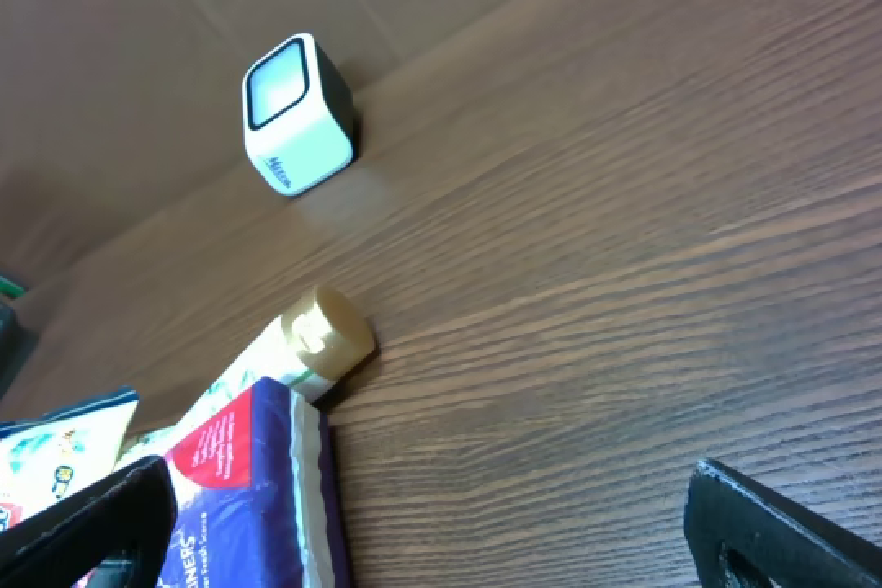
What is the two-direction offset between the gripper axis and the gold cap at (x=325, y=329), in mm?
52 mm left and 58 mm down
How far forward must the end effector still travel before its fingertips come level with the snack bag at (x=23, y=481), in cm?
~16.4 cm
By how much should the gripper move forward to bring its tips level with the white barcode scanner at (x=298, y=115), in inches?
~15.7 in
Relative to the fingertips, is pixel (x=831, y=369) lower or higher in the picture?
higher
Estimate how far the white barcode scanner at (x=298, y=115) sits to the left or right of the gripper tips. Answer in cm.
11.2 cm left
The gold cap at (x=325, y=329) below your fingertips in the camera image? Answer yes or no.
no
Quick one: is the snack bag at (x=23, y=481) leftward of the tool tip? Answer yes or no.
yes
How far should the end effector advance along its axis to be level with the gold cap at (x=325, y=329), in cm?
~16.5 cm
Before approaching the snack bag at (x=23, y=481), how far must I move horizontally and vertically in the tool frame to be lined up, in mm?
241 mm left and 161 mm down
